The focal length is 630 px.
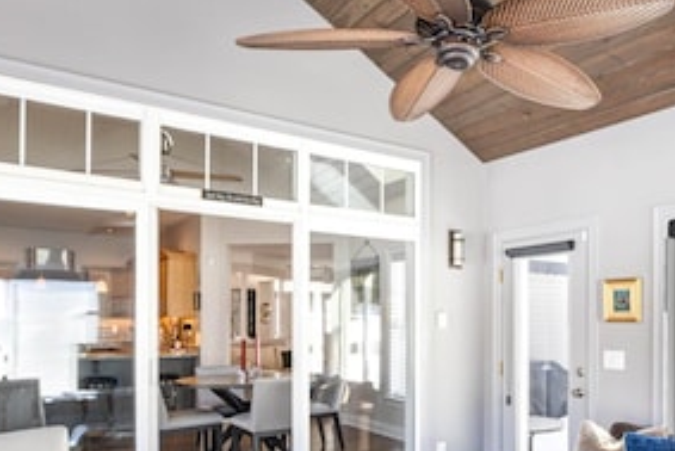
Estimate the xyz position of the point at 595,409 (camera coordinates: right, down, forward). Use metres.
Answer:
(1.72, 1.23, 3.83)

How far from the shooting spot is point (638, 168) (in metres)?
3.74

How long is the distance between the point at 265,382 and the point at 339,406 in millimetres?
588

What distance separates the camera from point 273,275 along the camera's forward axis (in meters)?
4.42

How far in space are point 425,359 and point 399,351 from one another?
21 centimetres

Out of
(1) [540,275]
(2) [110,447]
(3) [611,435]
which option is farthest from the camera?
(1) [540,275]

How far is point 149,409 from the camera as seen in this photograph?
3907 millimetres

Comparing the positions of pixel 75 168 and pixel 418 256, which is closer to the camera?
pixel 75 168

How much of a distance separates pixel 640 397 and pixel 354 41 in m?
2.76

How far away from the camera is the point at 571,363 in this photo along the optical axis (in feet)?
13.5

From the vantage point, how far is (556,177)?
4.39m

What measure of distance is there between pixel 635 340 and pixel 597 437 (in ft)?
2.80

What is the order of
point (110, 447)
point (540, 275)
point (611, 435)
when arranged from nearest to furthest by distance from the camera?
point (611, 435) → point (110, 447) → point (540, 275)

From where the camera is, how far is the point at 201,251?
4249 millimetres

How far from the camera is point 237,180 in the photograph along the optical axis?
4.34m

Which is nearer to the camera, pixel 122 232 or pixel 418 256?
pixel 122 232

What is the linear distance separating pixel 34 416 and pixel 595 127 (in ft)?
12.2

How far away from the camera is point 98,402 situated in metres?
3.91

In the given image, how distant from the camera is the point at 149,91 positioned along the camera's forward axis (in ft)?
13.6

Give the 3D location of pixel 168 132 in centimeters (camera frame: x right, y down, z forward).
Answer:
(-92, -50, 423)

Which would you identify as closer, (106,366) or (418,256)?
(106,366)

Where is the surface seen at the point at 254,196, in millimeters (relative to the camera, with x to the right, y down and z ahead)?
(-474, -145, 4355)

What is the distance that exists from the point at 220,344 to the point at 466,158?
2.35 metres
